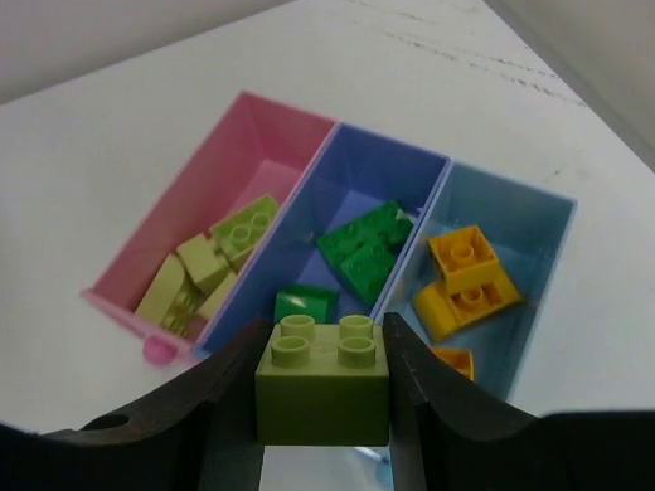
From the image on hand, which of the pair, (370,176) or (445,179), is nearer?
(445,179)

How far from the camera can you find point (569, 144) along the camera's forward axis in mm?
378

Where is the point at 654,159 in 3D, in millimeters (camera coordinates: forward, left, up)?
(374, -253, 67)

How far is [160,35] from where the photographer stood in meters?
0.49

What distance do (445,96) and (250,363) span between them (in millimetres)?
357

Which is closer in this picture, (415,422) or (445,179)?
(415,422)

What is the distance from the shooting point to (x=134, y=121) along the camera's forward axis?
0.43 meters

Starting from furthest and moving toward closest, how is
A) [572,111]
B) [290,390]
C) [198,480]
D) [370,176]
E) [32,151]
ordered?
[32,151]
[572,111]
[370,176]
[290,390]
[198,480]

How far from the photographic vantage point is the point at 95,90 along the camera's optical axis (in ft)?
1.51

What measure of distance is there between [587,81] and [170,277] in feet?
1.21

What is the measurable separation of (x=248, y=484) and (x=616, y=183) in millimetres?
352

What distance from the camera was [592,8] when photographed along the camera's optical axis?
397mm

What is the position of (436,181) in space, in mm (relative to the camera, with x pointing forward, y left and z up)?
(283, -62, 36)

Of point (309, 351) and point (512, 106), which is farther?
point (512, 106)

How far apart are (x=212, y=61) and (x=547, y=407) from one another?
39.6cm

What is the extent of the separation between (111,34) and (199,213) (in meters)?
0.24

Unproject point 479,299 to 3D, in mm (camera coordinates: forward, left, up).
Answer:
(293, -91, -32)

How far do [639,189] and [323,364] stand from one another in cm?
33.4

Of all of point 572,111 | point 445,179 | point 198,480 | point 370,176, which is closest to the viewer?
point 198,480

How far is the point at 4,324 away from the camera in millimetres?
348

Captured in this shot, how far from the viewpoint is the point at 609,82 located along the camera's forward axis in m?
0.41

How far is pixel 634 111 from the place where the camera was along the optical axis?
0.39m

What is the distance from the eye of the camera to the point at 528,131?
1.274 feet
